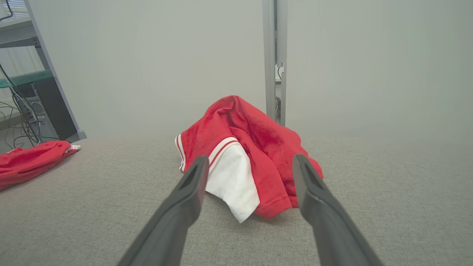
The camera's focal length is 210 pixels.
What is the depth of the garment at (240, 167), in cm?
29.7
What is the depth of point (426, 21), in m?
0.563
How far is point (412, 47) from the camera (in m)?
0.599
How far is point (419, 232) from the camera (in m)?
0.221
